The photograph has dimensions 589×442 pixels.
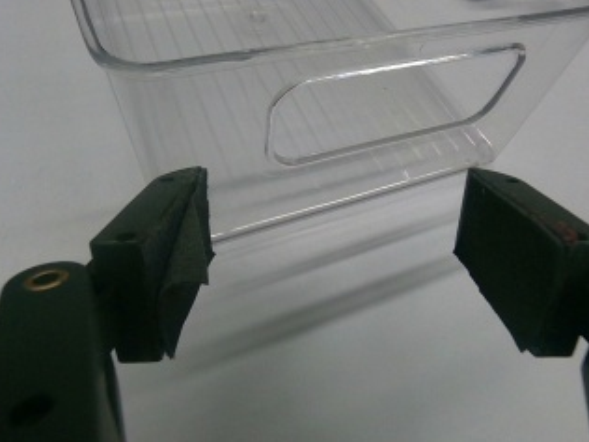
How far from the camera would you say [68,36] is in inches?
8.02

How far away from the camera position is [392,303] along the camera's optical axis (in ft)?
0.485

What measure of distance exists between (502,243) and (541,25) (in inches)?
2.83

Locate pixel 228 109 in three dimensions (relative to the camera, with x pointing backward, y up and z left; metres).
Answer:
(-0.097, 0.027, 0.016)

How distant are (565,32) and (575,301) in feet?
0.303

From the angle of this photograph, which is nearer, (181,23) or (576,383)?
(576,383)

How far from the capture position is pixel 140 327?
78mm

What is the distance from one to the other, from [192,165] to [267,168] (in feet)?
0.089

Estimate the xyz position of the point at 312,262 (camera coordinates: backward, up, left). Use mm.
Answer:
(-153, -15, -7)

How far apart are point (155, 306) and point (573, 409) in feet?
0.471

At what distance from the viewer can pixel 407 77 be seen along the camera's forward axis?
8.46 inches

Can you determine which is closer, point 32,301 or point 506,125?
point 32,301

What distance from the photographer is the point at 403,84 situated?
21.1 cm

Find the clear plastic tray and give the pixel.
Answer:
(200, 118)

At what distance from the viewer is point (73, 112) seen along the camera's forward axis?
0.585ft

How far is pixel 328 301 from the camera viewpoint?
0.477 ft

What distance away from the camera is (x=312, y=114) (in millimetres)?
189

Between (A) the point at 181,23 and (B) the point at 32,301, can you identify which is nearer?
(B) the point at 32,301
